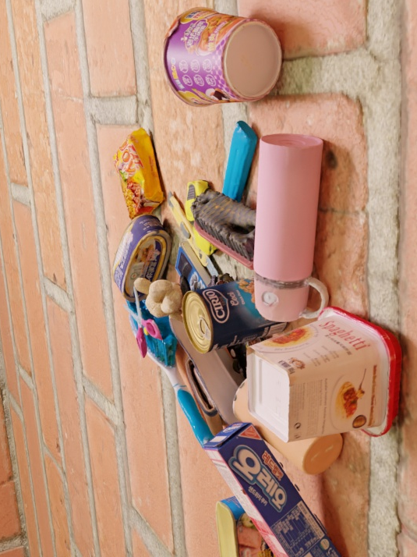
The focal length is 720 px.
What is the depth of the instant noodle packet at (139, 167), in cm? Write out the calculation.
Edges: (129, 134), (151, 212)
Real size parallel to the image plane ≈ 13.3 cm
Size in the image = √((151 − 129)² + (212 − 134)²) = 81 px
Distance = focal length × real size ÷ size in the image = 720 × 13.3 ÷ 81 = 118.2 cm
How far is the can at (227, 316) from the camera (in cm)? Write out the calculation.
Edges: (194, 346), (285, 323)
Real size parallel to the image plane ≈ 11.3 cm
Size in the image = √((285 − 194)² + (346 − 323)²) = 94 px
Distance = focal length × real size ÷ size in the image = 720 × 11.3 ÷ 94 = 86.6 cm
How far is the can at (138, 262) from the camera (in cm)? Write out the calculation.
Edges: (155, 216), (128, 299)
Real size parallel to the image plane ≈ 14.2 cm
Size in the image = √((155 − 128)² + (299 − 216)²) = 87 px
Distance = focal length × real size ÷ size in the image = 720 × 14.2 ÷ 87 = 117.5 cm
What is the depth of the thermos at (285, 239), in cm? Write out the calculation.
Edges: (285, 134), (290, 322)
Real size parallel to the image plane ≈ 20.1 cm
Size in the image = √((290 − 285)² + (322 − 134)²) = 188 px
Distance = focal length × real size ÷ size in the image = 720 × 20.1 ÷ 188 = 77.0 cm
